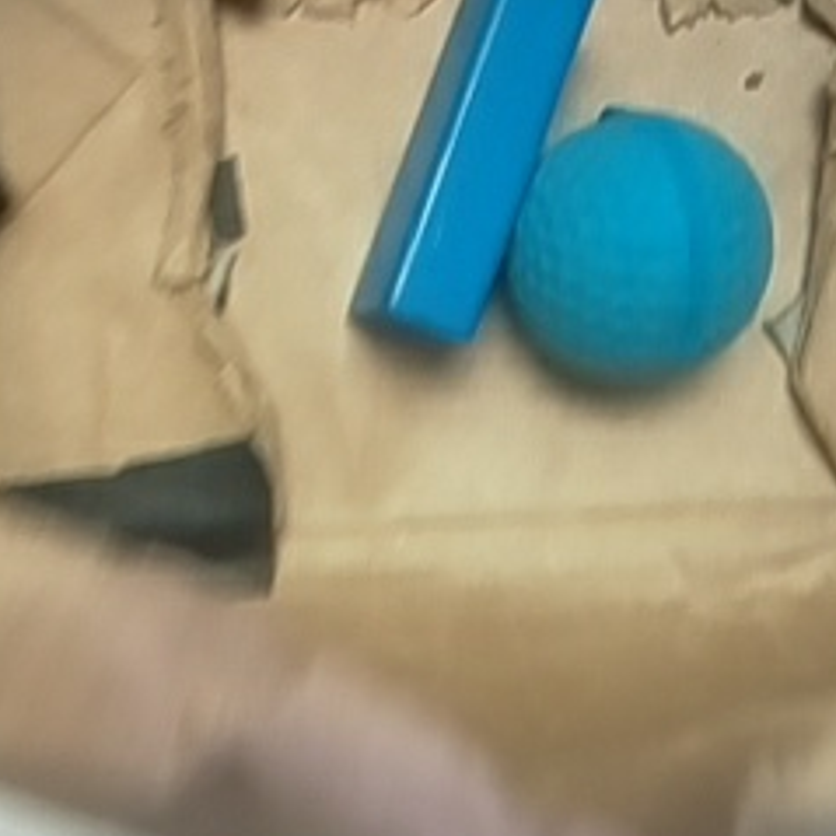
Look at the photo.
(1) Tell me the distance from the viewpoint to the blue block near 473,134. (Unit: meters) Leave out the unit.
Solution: 0.168
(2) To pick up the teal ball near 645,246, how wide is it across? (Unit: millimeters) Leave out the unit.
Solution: 38
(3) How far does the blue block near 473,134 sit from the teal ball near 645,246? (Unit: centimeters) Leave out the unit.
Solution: 3.0
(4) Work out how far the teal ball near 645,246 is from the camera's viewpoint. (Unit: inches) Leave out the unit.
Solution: 6.5
